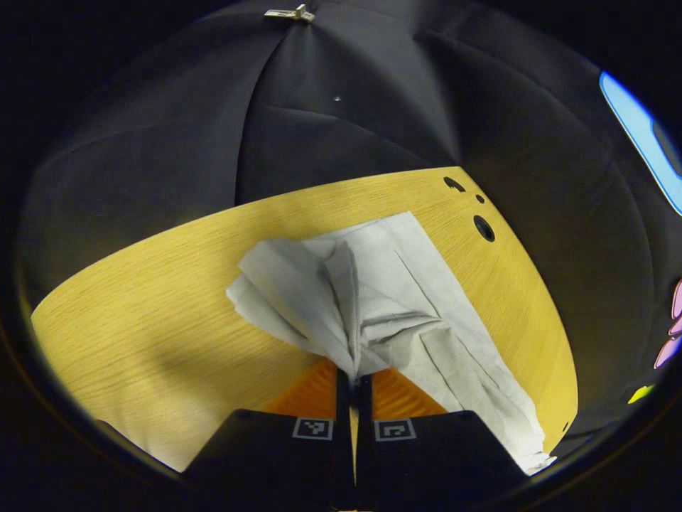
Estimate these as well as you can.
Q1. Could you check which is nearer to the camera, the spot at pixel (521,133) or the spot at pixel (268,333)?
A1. The spot at pixel (268,333).

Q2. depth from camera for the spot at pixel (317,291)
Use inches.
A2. 5.4 inches.

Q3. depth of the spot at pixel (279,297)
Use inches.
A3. 5.0 inches.

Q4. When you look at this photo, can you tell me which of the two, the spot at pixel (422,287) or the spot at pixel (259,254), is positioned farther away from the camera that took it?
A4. The spot at pixel (422,287).

